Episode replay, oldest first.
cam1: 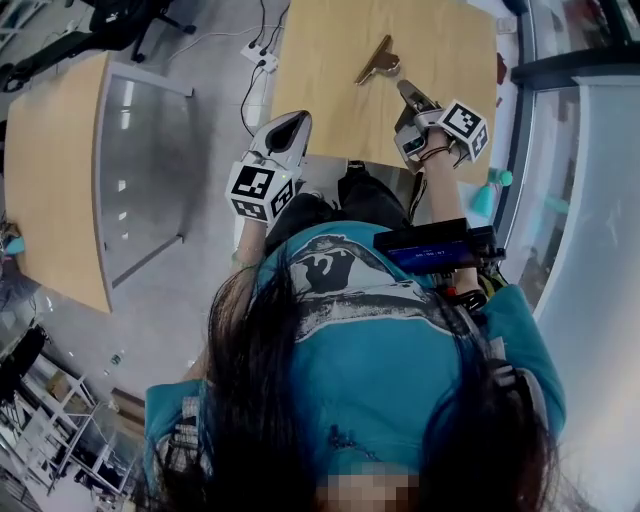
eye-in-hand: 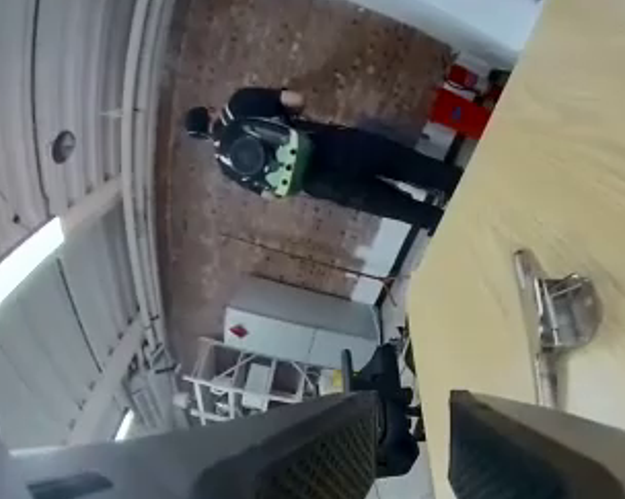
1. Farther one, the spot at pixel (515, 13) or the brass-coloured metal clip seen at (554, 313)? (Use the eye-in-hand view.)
The spot at pixel (515, 13).
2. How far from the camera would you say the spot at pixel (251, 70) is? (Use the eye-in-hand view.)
Roughly 2.43 m.
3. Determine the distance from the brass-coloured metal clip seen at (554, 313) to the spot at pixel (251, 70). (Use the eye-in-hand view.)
Roughly 2.79 m.
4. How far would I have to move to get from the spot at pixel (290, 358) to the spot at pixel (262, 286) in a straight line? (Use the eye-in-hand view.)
Roughly 0.82 m.
